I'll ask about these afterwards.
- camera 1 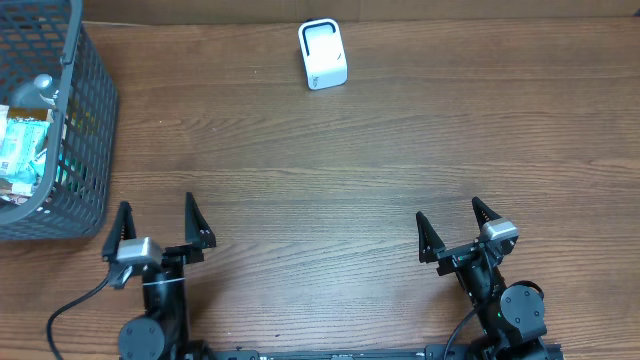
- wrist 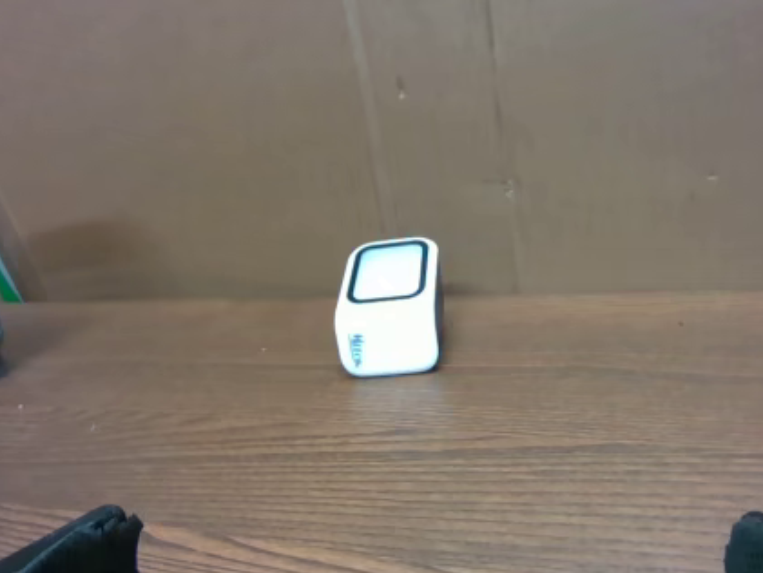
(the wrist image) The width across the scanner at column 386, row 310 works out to 9.3 centimetres.
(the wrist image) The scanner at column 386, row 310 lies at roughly 50.8 centimetres from the camera.
